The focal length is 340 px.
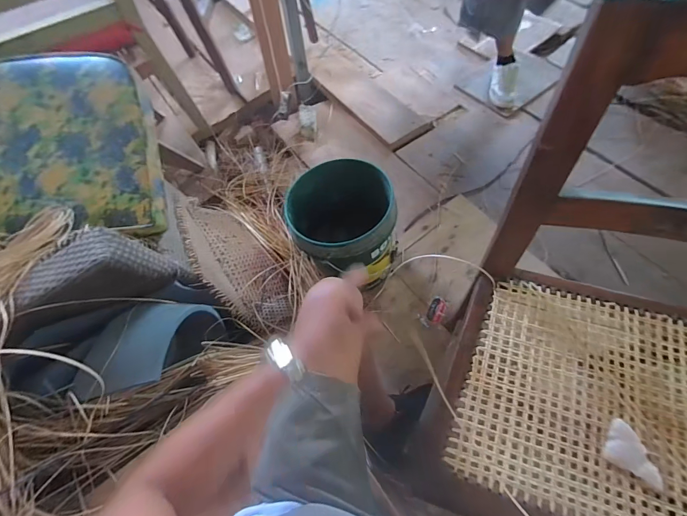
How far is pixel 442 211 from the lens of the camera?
1.172m

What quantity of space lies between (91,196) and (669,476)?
3.704ft

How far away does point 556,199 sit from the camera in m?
0.431

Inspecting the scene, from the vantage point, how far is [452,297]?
1.014 metres

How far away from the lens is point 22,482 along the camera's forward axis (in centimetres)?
53.3

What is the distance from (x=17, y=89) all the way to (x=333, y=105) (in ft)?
3.346

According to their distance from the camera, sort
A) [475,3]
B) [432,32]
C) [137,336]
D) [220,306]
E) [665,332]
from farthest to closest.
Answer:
[432,32], [475,3], [220,306], [137,336], [665,332]

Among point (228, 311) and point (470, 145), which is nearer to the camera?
point (228, 311)

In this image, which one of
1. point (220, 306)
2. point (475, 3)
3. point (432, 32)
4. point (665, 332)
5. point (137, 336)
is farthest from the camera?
point (432, 32)

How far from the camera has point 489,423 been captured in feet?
1.677

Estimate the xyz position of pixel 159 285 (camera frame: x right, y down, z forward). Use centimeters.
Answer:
(-38.8, 5.8, 71.8)

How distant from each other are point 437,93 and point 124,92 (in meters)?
1.216

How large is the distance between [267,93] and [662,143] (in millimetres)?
1563

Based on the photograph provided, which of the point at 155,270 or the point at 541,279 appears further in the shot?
the point at 155,270

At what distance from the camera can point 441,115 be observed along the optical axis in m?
1.417

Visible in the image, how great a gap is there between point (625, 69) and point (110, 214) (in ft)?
2.935

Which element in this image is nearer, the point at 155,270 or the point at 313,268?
the point at 155,270

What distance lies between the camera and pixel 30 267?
1.995 feet

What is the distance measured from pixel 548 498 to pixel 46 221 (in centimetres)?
97.5

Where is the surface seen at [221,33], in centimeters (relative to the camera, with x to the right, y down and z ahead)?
(-62.6, -114.8, 174.2)

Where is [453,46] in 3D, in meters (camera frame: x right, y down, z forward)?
(0.523, -1.004, 1.617)

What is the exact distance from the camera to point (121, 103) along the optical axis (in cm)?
77.8

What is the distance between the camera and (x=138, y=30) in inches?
40.26
